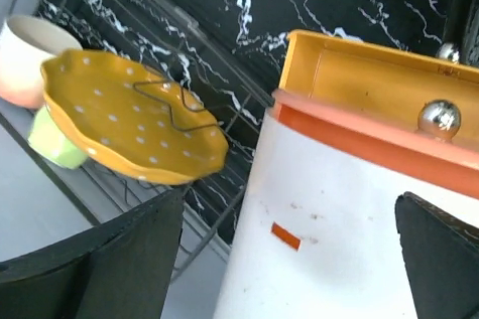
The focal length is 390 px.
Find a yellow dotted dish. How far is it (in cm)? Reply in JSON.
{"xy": [143, 127], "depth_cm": 40.2}
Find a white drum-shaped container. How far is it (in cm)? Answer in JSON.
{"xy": [316, 313], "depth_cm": 20.4}
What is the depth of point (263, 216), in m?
0.23
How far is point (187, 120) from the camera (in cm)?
45.9
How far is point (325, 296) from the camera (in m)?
0.20
